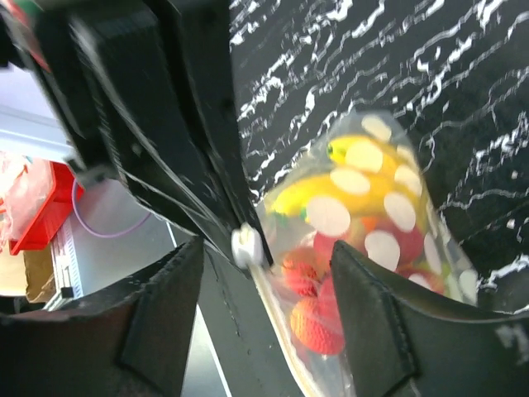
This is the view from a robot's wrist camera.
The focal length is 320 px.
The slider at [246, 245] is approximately 1.4 centimeters in width.
